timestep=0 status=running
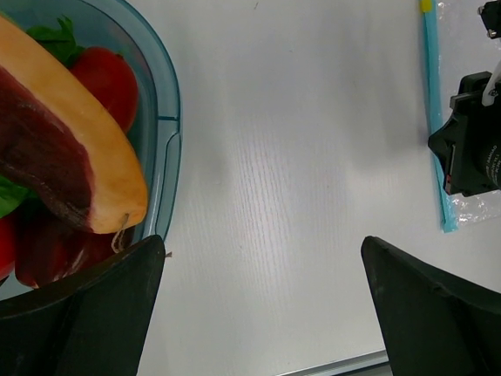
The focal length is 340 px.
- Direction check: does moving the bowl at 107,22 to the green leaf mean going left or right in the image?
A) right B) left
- B
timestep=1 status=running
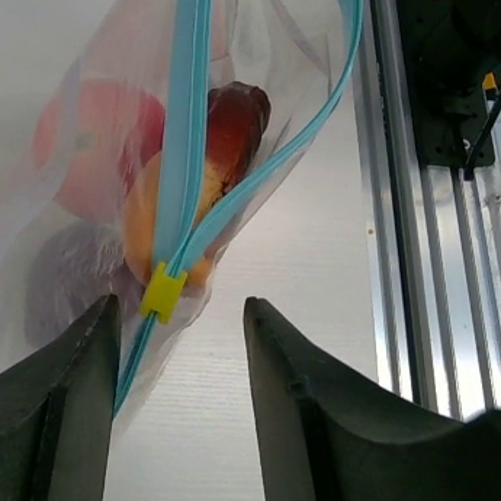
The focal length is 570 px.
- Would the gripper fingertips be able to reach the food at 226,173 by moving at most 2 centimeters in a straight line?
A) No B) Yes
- A
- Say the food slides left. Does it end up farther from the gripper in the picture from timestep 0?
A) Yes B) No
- A
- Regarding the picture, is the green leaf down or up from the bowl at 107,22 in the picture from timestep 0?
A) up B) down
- B
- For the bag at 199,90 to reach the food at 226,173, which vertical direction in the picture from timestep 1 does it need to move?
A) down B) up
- A
